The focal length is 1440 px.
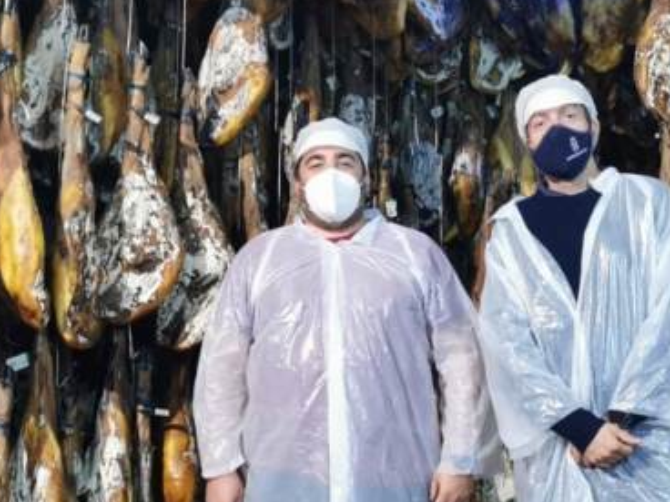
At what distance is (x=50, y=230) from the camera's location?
4.15m

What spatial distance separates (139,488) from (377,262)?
1018 mm

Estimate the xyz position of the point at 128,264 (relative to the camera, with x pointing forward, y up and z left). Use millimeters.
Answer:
(4067, -37, 567)

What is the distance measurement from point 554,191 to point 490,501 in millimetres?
1265

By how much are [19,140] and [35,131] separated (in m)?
0.15

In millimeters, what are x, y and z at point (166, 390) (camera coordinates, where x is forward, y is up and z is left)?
(4457, -422, 506)

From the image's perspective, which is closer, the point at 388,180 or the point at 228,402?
the point at 228,402

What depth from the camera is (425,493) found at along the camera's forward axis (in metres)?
3.73

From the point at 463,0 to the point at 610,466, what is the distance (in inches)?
80.1

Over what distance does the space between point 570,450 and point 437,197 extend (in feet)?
5.35

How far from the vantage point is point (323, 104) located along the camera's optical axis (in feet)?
16.0

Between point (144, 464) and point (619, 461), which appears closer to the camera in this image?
point (619, 461)

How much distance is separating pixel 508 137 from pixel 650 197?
52.2 inches

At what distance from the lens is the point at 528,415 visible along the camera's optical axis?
358 cm

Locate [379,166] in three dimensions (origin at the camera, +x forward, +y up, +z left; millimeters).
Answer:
(4931, 289, -154)

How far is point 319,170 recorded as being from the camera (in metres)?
3.86

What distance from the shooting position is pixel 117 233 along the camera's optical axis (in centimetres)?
408

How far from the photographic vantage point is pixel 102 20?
4.30 meters

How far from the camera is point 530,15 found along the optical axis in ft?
15.8

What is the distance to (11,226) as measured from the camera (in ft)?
12.6

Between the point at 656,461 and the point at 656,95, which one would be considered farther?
the point at 656,95
